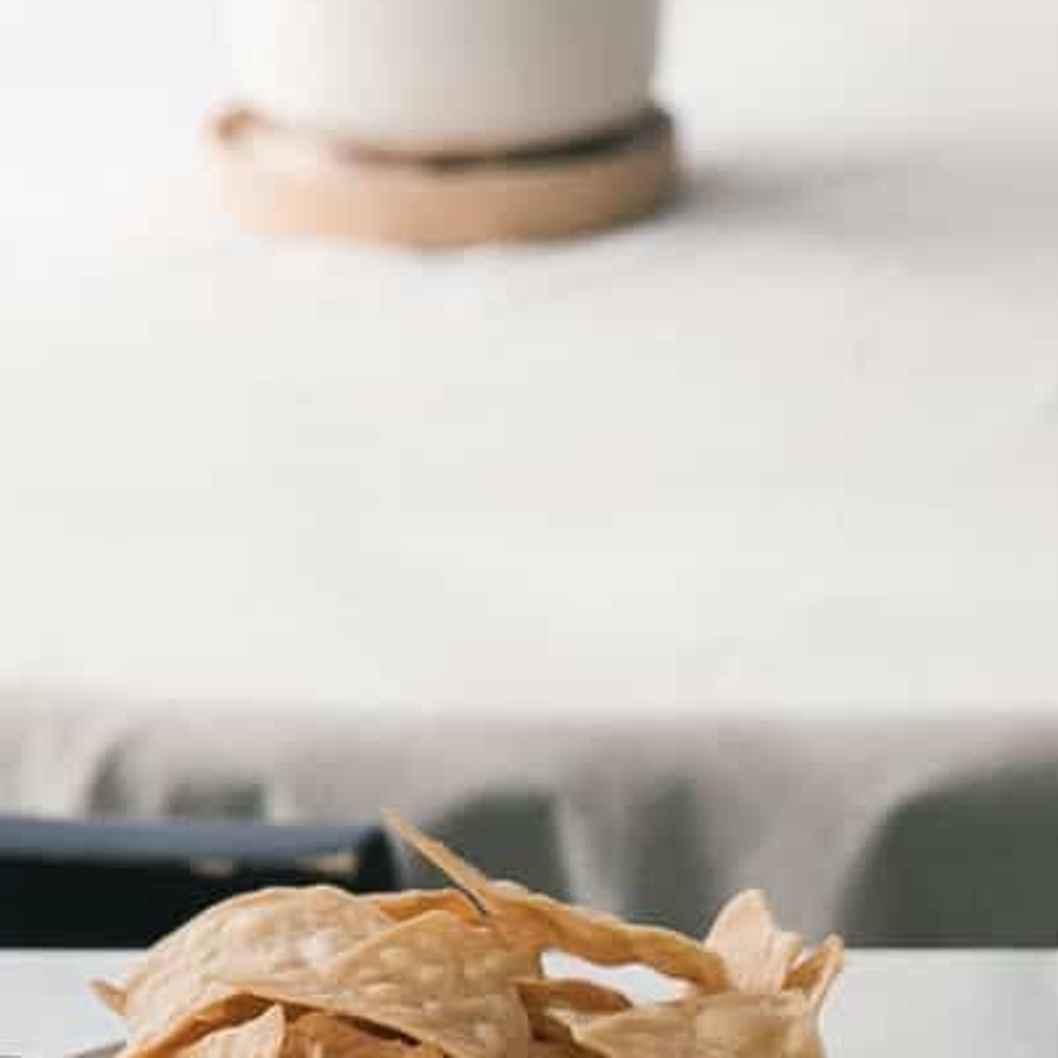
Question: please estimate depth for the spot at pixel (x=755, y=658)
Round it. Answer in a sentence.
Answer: Along the camera's viewing axis, the spot at pixel (x=755, y=658) is 1.9 m out.

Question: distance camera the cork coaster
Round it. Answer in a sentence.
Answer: The picture puts the cork coaster at a depth of 2.3 m.

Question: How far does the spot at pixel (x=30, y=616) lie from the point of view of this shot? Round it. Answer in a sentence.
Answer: The spot at pixel (x=30, y=616) lies at roughly 1.9 m from the camera.

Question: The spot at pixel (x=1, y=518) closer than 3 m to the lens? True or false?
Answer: true

